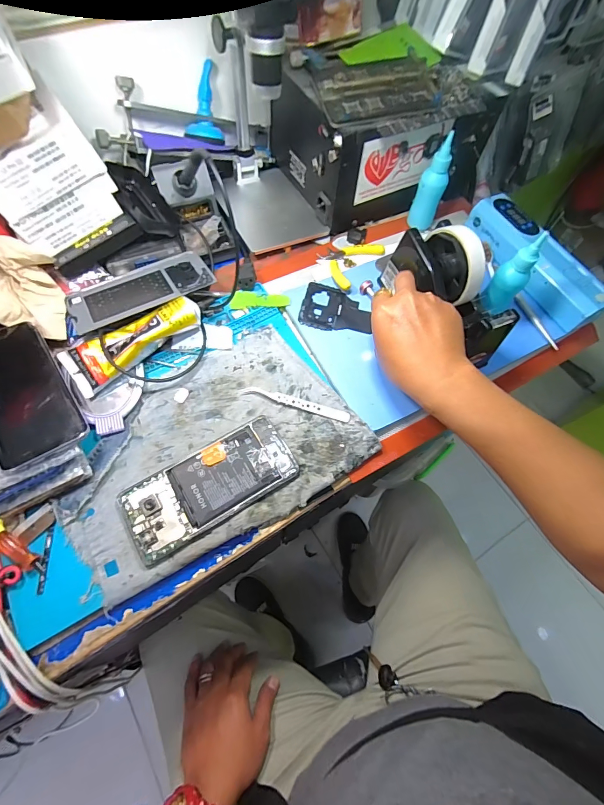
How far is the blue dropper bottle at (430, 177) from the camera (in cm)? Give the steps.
Edge pixels: (454, 130), (415, 229)
Real size parallel to the image plane ≈ 13.9 cm
Apparent size = √((454 - 415)² + (229 - 130)²) = 106 px
Focal length ≈ 360 px
Depth = focal length × real size / apparent size = 360 × 13.9 / 106 = 47.2 cm
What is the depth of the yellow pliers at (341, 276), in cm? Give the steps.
Edge pixels: (319, 255), (383, 255)
Real size parallel to the image plane ≈ 8.4 cm
Apparent size = 383 - 319 = 64 px
Depth = focal length × real size / apparent size = 360 × 8.4 / 64 = 47.2 cm
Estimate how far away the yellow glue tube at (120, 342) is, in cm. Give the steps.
Edge pixels: (72, 380), (191, 300)
Real size parallel to the image plane ≈ 15.4 cm
Apparent size = √((191 - 72)² + (380 - 300)²) = 143 px
Depth = focal length × real size / apparent size = 360 × 15.4 / 143 = 38.8 cm
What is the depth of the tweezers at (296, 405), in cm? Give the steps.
Edge pixels: (244, 389), (350, 419)
Real size parallel to the image plane ≈ 11.9 cm
Apparent size = √((350 - 244)² + (419 - 389)²) = 110 px
Depth = focal length × real size / apparent size = 360 × 11.9 / 110 = 38.9 cm
